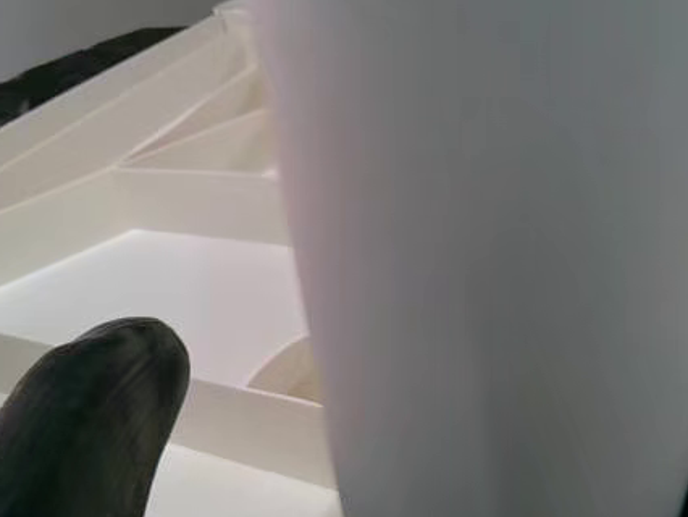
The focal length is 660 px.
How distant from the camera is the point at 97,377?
0.239 feet

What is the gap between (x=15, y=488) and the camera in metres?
0.058

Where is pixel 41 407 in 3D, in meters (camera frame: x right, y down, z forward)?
(-0.032, 0.016, 0.067)

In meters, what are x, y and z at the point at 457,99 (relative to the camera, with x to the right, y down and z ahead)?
(0.008, -0.011, 0.046)

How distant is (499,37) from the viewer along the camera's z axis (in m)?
0.044

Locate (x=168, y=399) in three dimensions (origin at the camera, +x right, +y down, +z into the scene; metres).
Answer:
(-0.023, 0.019, 0.084)

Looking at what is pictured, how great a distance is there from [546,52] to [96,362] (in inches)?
2.30

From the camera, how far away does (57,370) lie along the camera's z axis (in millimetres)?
73

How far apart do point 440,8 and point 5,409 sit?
0.060 m

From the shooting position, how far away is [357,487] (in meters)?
0.067

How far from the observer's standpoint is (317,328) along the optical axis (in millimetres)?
62

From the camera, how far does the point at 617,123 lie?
0.157 ft

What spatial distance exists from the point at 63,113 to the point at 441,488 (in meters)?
0.330

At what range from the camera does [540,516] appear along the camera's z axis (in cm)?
5.9

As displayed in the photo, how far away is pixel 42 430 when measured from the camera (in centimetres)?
6.4
